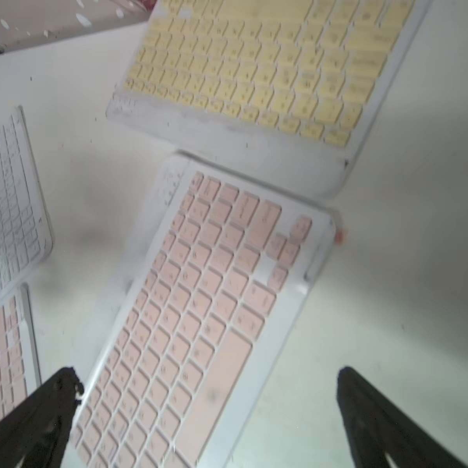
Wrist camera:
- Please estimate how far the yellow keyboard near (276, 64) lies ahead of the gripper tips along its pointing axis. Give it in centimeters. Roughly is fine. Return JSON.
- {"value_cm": 18}
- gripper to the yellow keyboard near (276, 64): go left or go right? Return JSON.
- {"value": "right"}
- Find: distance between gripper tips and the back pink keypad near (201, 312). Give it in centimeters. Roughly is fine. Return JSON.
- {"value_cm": 10}
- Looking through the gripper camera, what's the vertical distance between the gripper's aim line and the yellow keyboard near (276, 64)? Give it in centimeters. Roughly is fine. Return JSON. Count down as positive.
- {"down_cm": -10}
